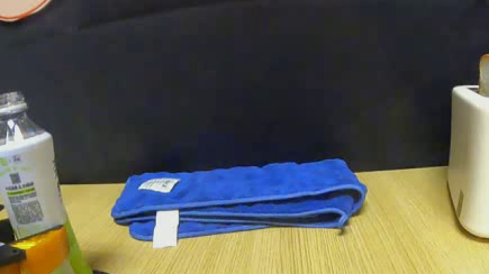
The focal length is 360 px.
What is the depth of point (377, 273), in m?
0.30
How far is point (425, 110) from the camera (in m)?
0.51
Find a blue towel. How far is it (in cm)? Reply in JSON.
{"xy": [281, 194], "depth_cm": 45.3}
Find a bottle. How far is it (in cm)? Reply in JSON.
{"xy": [21, 144], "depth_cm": 23.3}
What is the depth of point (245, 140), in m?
0.59
